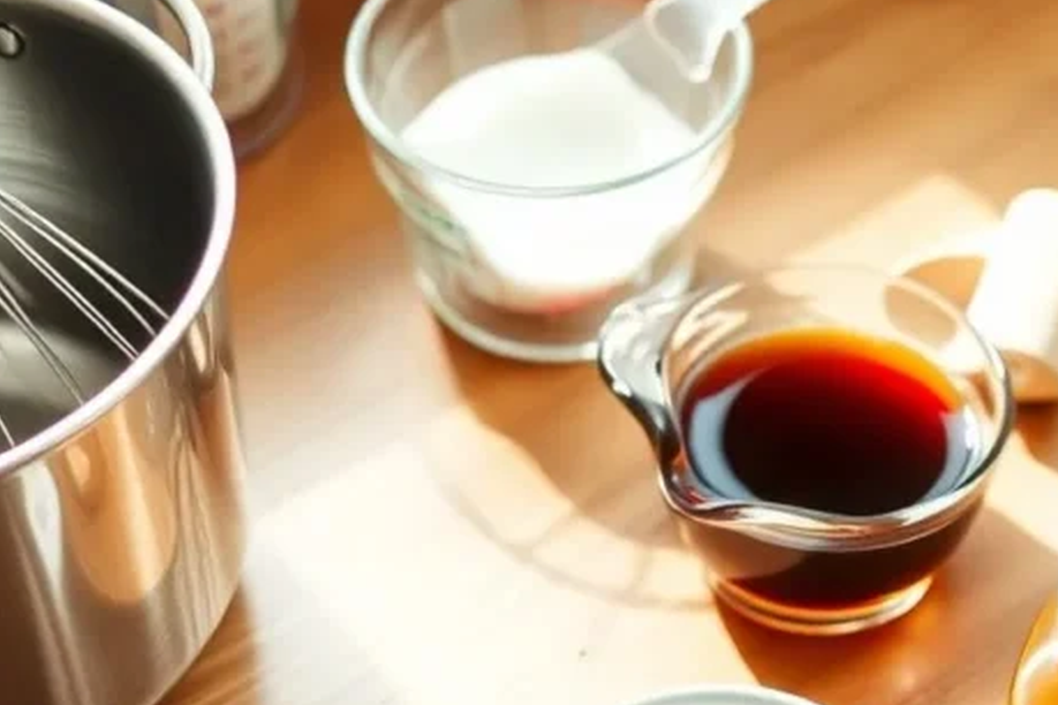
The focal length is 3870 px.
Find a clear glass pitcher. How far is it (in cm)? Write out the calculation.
Location: (796, 535)
Edges: (671, 298), (927, 590)
Size in the image = √((927 - 671)² + (590 - 298)²) = 388 px
True size ≈ 9.3 cm
Distance = focal length · true size / size in the image = 3870 · 9.3 / 388 = 92.8 cm
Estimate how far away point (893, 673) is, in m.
0.933
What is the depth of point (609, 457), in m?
0.982
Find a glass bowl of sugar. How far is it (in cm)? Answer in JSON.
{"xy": [540, 132], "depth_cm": 99.5}
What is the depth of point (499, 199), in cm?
96.0
